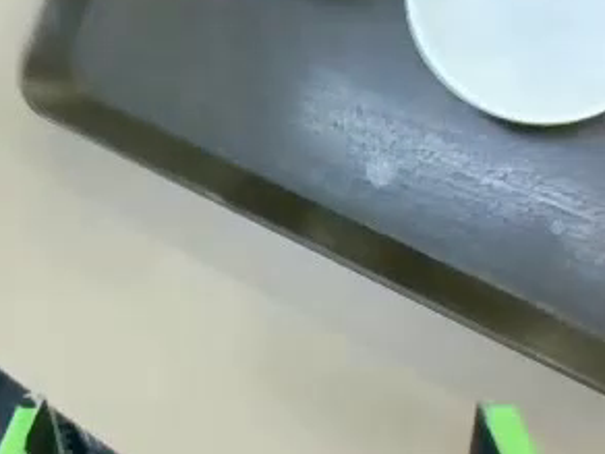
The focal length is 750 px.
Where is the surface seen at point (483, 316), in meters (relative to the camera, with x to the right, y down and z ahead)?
(0.082, 0.040, 0.333)

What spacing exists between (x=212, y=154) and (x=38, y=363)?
0.17m

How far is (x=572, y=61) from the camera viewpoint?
1.072ft

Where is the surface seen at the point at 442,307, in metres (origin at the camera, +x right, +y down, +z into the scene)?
(0.063, 0.036, 0.333)

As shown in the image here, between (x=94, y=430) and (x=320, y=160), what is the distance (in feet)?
0.67

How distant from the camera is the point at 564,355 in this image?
32.2cm

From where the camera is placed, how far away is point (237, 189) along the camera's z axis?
1.236 feet

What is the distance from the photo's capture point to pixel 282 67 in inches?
15.17

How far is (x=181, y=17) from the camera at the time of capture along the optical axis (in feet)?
1.33

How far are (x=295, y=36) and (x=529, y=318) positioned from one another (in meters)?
0.18

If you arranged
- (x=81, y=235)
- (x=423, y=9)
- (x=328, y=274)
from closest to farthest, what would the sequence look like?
1. (x=423, y=9)
2. (x=328, y=274)
3. (x=81, y=235)

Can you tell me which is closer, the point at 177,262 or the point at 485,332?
the point at 485,332

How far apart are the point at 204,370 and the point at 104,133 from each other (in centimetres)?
13.8

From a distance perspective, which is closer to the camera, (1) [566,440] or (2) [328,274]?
(1) [566,440]

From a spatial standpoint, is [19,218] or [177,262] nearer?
[177,262]

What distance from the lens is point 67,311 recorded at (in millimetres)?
430

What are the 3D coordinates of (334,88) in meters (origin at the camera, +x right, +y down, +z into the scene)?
(0.016, -0.069, 0.375)

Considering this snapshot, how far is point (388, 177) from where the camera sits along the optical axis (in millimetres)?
364

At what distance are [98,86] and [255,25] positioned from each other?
0.10 meters

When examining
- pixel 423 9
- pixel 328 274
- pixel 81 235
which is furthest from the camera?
pixel 81 235

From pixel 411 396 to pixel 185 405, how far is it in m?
0.12

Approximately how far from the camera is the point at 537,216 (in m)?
0.34

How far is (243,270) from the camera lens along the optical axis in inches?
15.53
